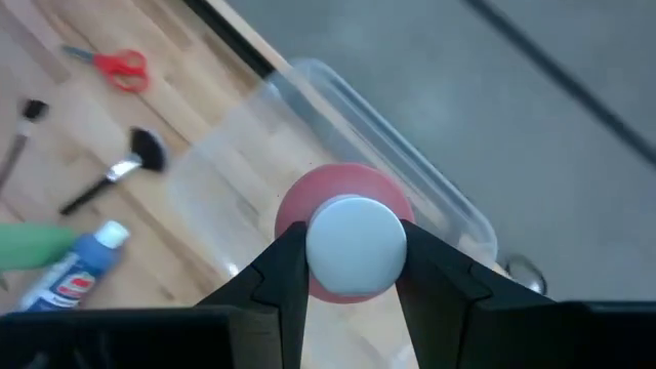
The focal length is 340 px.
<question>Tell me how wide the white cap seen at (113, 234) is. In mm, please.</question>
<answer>30</answer>
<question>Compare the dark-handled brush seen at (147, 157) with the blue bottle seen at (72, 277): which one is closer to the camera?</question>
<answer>blue bottle</answer>
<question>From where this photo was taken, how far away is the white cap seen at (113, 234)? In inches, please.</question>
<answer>15.2</answer>
